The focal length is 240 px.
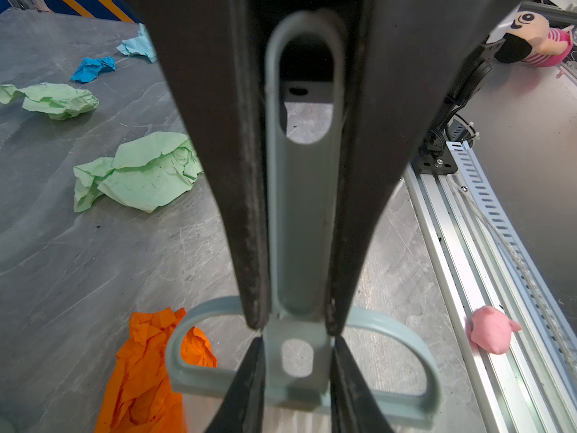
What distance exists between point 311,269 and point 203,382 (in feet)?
0.24

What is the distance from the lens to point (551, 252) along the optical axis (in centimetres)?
31.1

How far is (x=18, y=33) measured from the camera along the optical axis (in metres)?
0.43

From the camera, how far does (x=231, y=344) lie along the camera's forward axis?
22.7cm

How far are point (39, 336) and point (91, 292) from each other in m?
0.04

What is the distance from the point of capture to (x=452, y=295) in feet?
0.89

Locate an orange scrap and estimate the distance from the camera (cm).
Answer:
[148, 367], 19.8 cm

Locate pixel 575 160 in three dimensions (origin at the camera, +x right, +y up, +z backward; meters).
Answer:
(0.521, 0.095, -0.416)

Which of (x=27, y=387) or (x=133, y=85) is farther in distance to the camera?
(x=133, y=85)

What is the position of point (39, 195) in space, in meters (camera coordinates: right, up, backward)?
(-0.280, 0.023, -0.285)

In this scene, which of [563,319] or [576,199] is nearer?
[563,319]

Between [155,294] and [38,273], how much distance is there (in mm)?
113

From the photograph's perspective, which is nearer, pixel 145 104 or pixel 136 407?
pixel 136 407

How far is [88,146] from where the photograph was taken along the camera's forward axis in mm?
325

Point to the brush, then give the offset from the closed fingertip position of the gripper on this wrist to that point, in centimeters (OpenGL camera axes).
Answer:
[302,225], offset (0.1, 4.7, 2.4)

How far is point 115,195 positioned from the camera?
0.27 meters

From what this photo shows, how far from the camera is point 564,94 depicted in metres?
0.53

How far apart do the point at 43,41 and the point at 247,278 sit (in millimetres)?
628

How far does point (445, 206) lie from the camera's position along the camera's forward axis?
1.099 ft
